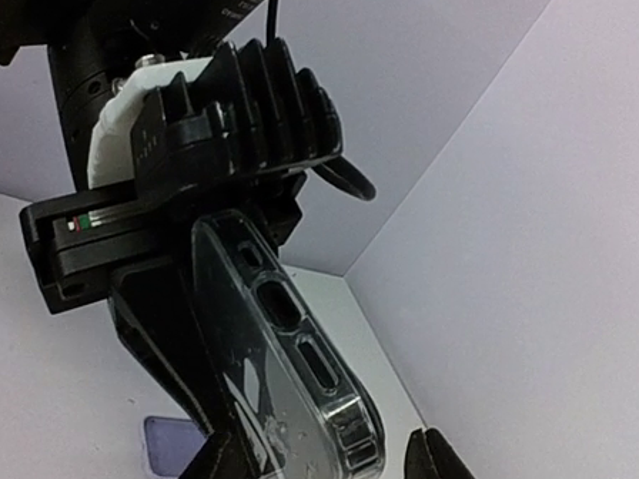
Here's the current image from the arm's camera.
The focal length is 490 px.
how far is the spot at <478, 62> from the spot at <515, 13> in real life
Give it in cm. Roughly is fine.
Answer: Around 11 centimeters
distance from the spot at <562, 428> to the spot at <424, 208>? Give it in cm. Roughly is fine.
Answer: Around 44 centimeters
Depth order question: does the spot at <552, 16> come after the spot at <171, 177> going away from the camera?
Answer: Yes
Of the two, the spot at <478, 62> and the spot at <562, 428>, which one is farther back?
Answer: The spot at <478, 62>
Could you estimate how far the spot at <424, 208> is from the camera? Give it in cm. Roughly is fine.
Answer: Around 84 centimeters
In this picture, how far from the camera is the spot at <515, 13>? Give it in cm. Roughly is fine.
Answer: Around 70 centimeters
